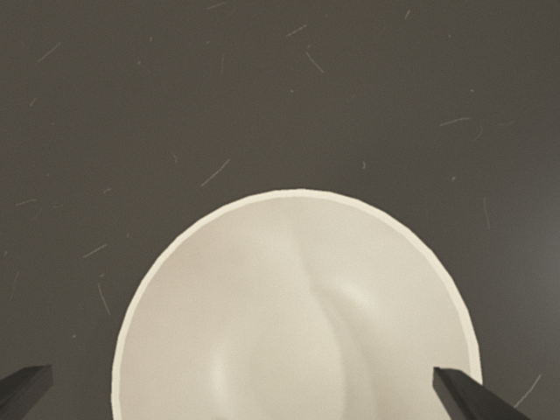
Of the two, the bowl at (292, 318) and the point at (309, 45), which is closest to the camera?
The bowl at (292, 318).

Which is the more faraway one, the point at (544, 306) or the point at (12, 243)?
The point at (12, 243).

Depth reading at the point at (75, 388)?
Roughly 8.7 in.

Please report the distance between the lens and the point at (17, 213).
Roughly 10.8 in.

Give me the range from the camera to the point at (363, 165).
Roughly 9.2 in.

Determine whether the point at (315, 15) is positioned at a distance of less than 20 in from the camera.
Yes.

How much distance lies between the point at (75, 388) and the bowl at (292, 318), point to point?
Roughly 4.5 in.

